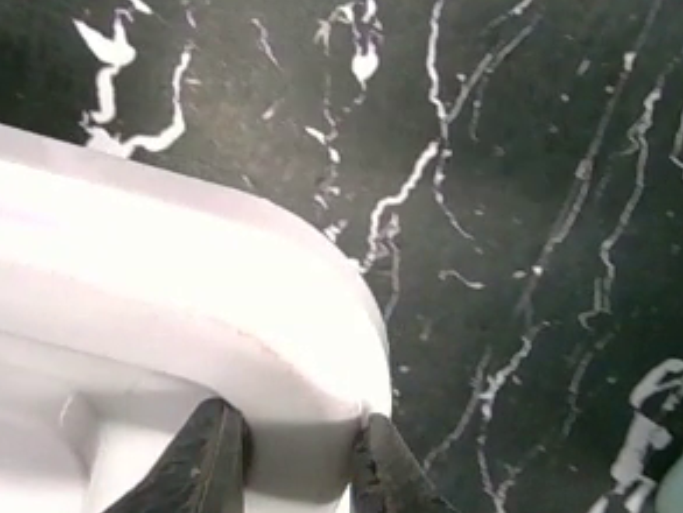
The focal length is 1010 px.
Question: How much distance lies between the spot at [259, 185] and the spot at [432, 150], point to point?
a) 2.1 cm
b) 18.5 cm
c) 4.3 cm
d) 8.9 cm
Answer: c

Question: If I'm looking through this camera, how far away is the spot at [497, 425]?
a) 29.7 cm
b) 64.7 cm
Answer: a

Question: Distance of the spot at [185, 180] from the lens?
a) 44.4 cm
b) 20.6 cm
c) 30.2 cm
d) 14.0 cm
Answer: d

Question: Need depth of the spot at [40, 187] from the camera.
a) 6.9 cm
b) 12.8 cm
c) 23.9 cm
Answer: b

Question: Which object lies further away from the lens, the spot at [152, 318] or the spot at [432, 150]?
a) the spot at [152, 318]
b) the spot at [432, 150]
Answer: b

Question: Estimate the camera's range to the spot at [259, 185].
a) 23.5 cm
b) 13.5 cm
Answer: a

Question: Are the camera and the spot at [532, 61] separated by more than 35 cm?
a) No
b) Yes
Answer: a

